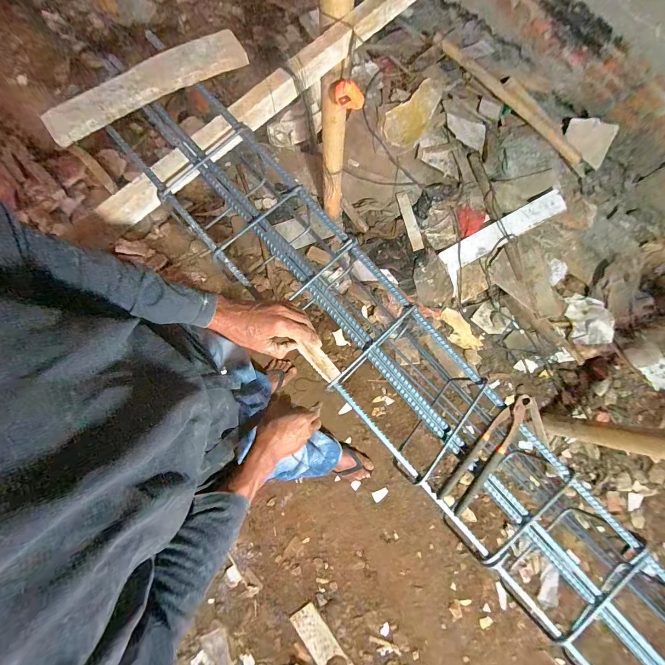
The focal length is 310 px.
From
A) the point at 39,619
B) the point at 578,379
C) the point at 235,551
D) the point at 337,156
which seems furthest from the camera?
the point at 578,379

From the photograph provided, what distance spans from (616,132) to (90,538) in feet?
6.859

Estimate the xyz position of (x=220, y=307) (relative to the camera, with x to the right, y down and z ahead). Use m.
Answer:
(-0.165, -0.038, 0.463)

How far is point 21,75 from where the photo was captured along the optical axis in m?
1.477

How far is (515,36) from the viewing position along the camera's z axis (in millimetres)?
1489

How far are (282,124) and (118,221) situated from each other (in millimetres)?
1089

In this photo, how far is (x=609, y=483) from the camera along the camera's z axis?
121.3 centimetres

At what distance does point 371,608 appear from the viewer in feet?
3.641

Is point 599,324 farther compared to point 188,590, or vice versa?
point 599,324

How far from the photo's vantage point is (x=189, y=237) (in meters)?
1.460

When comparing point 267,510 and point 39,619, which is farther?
point 267,510

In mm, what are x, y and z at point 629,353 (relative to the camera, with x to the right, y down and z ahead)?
(1224, 87, 1296)

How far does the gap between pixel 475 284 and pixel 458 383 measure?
17.26 inches

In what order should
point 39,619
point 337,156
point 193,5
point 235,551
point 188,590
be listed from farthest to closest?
point 193,5, point 235,551, point 337,156, point 188,590, point 39,619

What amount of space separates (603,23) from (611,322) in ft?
4.102

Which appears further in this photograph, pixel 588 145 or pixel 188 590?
pixel 588 145

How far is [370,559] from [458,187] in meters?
1.518

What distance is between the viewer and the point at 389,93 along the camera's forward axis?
4.287 ft

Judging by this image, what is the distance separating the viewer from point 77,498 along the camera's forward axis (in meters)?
0.210

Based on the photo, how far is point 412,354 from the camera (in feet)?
4.380

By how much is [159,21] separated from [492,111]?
183.4 cm

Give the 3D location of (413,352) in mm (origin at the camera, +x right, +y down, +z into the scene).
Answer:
(343, 85, 1335)

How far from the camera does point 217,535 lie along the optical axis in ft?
1.380
